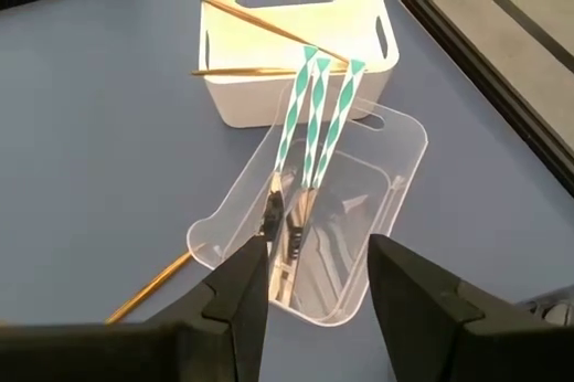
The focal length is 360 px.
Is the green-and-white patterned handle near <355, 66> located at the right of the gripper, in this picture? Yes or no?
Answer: yes
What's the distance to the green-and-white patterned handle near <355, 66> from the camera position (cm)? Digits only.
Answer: 31.6
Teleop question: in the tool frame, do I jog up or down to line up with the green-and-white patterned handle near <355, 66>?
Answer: up
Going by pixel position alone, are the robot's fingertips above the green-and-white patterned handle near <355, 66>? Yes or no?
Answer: no
